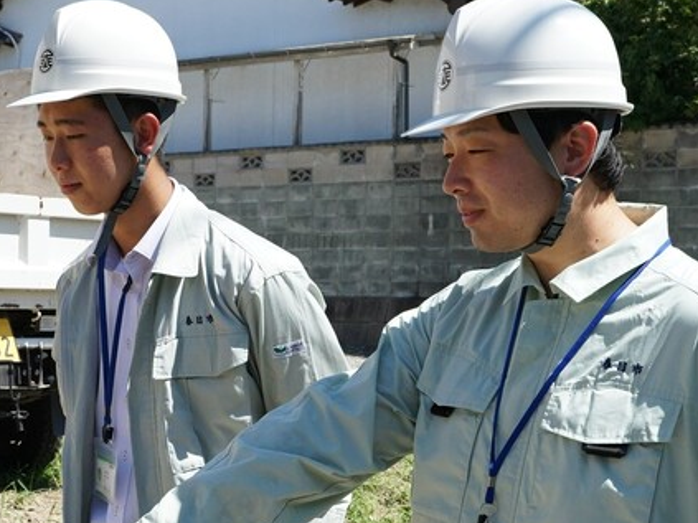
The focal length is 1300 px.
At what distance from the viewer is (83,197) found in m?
3.07

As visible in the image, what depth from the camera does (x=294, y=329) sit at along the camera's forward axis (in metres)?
3.08

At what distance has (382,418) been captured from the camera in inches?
90.8

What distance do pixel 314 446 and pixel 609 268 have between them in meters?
0.60

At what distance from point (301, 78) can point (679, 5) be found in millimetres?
6661

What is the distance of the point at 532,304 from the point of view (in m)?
2.16

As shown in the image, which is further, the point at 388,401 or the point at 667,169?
the point at 667,169

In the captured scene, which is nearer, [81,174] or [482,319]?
[482,319]

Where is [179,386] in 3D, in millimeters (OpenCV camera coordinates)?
(-387, 286, 2966)

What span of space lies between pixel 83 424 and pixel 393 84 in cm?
1647

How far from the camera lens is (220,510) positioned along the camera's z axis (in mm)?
2225

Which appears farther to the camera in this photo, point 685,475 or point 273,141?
point 273,141

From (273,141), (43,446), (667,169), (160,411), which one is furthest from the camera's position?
(273,141)

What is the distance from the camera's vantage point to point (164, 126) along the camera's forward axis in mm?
3179

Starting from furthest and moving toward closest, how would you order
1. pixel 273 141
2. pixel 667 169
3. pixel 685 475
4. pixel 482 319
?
pixel 273 141
pixel 667 169
pixel 482 319
pixel 685 475

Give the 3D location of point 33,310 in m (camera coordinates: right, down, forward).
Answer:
(-1.75, 0.28, 7.26)

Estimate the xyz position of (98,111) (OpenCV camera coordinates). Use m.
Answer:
(-0.59, -0.36, 3.08)

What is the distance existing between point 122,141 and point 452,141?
1165 millimetres

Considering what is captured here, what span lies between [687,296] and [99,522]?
155 centimetres

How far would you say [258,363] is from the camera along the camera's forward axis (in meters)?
3.06

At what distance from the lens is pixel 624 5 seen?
15.6 m

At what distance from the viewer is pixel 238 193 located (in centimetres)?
1923

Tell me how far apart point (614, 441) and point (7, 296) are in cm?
568
